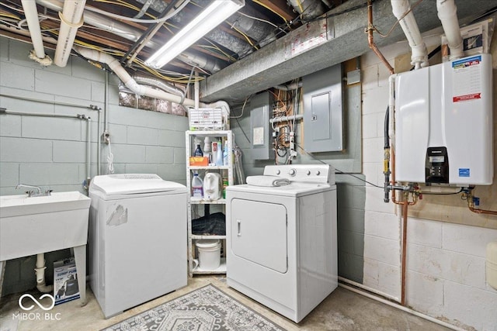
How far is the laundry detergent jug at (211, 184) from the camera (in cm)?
264.1
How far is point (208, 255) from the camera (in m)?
2.545
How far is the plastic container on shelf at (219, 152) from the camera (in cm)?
273.2
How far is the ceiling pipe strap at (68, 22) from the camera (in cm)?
157.1
